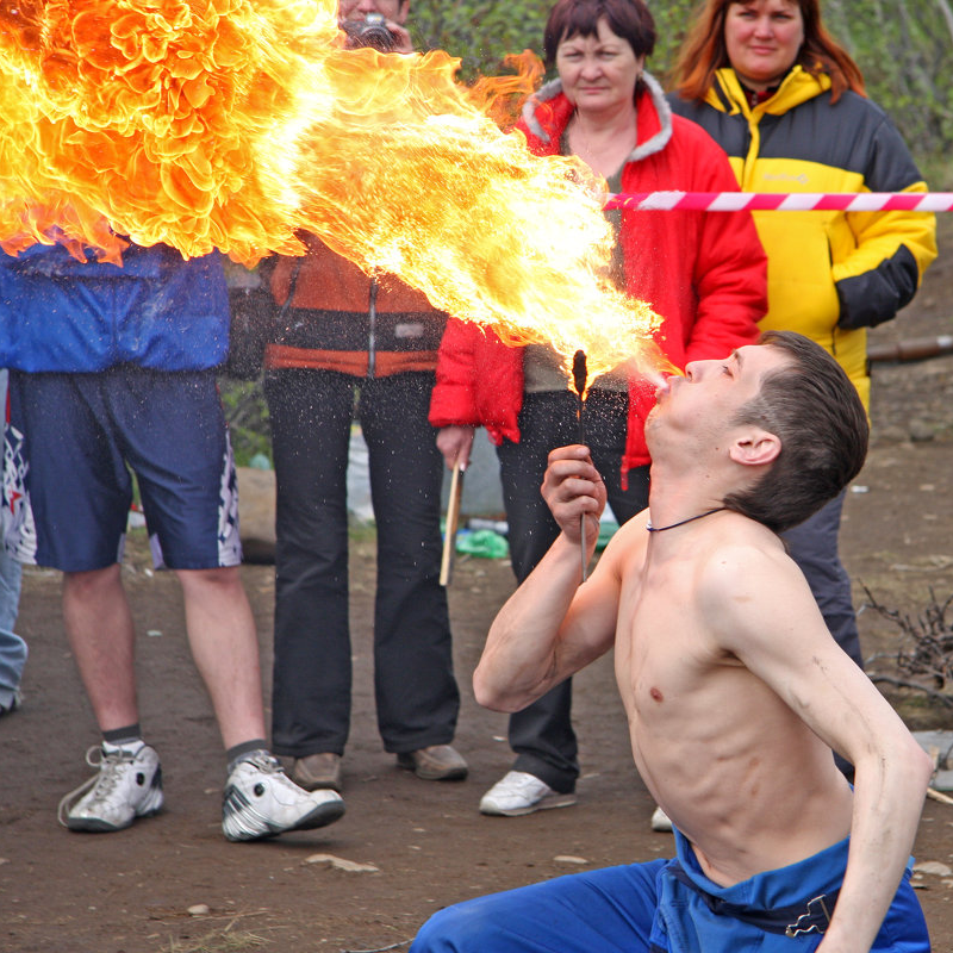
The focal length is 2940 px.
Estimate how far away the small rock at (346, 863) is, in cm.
818.0
